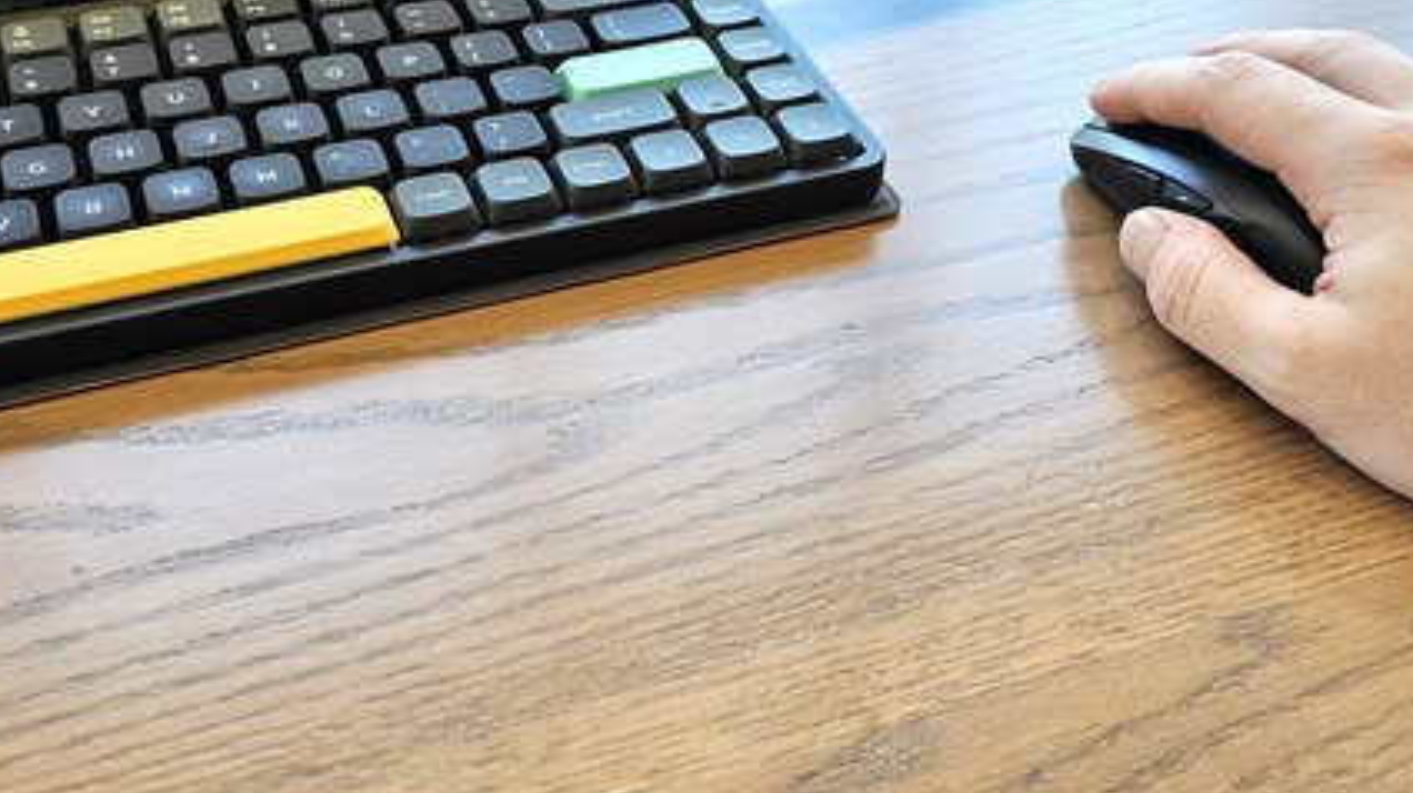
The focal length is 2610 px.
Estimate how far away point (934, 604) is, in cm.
49.0
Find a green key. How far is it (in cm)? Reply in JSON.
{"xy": [638, 68], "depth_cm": 60.3}
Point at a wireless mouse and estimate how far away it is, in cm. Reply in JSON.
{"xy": [1201, 191], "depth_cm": 57.3}
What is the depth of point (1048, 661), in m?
0.481
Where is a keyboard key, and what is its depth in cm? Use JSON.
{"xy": [98, 268], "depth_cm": 53.1}
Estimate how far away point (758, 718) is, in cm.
46.7
